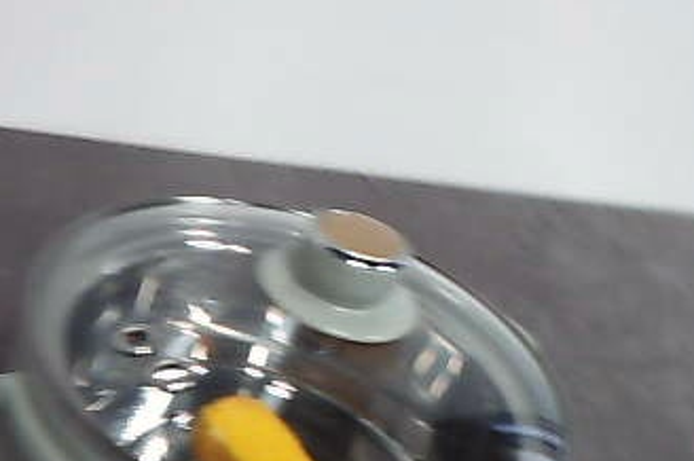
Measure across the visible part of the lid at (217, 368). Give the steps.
Actual size ≈ 23.8 cm
Edges: (24, 350), (557, 401)
Size in pixels = √((557 - 24)² + (401 - 350)²) = 535 px
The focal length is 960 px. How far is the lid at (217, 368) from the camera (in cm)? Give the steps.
Depth = focal length × actual size / size in pixels = 960 × 23.8 / 535 = 42.7 cm
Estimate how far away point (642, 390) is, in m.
0.771
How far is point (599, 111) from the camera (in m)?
1.053
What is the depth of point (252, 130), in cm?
90.6
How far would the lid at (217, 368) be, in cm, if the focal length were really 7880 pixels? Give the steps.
Depth = focal length × actual size / size in pixels = 7880 × 23.8 / 535 = 350.5 cm
